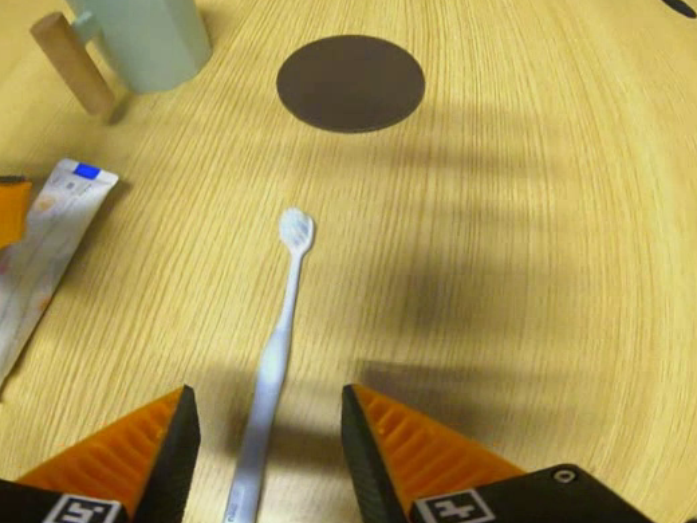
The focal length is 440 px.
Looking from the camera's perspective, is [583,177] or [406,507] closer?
[406,507]

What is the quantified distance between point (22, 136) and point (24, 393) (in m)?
0.218

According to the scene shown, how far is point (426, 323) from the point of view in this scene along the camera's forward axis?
0.197 meters

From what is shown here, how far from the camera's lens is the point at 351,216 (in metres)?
0.216

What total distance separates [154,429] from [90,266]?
136 mm

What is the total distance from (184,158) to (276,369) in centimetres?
14.5

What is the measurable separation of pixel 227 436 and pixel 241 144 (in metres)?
0.178

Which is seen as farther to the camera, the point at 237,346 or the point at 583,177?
the point at 583,177

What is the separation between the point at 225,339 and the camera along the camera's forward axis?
7.54 inches

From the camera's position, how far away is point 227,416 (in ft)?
0.586

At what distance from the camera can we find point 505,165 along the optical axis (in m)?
0.227

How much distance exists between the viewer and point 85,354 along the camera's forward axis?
0.185m

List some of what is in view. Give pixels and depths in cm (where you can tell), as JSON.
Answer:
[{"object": "cup", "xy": [136, 15]}, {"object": "white toothbrush", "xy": [268, 373], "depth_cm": 18.2}]

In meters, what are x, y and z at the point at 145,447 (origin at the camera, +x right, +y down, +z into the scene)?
(-0.053, 0.061, 0.099)

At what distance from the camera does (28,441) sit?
0.537 feet

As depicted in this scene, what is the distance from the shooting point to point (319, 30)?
270 mm

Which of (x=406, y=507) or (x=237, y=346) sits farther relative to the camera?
(x=237, y=346)

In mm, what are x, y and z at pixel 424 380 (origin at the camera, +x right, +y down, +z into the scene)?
(36, 61, 188)
